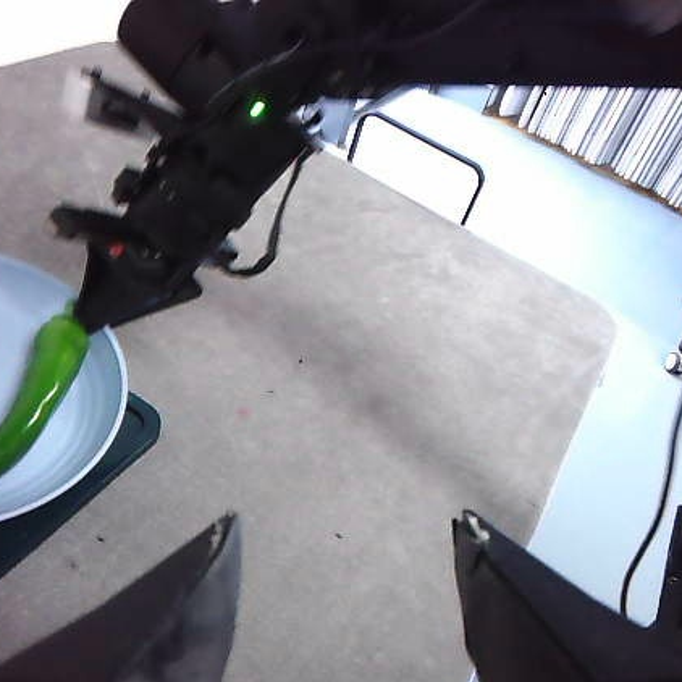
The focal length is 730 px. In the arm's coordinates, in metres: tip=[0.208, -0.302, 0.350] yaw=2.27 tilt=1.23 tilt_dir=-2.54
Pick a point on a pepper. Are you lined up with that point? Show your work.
Pepper: at (7, 429)
Where the gripper would land if it went straight down: below the picture
Gap right in the picture ≈ -0.152 m
Gap up in the picture ≈ 0.261 m
Picture right, in the arm's axes = (cos(yaw), sin(yaw)) = (cos(2.27), sin(2.27)) = (-0.644, 0.765)
Picture up, in the arm's axes = (-sin(yaw), cos(yaw)) = (-0.765, -0.644)
Move = gap right × picture right + gap up × picture up = -0.152 × (-0.644, 0.765) + 0.261 × (-0.765, -0.644) = (-0.102, -0.284) m
Goal = tip + move = (0.208, -0.302) + (-0.102, -0.284) = (0.106, -0.586) m
Distance to move = √((-0.102)² + (-0.284)²) = 0.302 m
Lined up (within 0.02 m)? 0.302 ≥ 0.02, so no
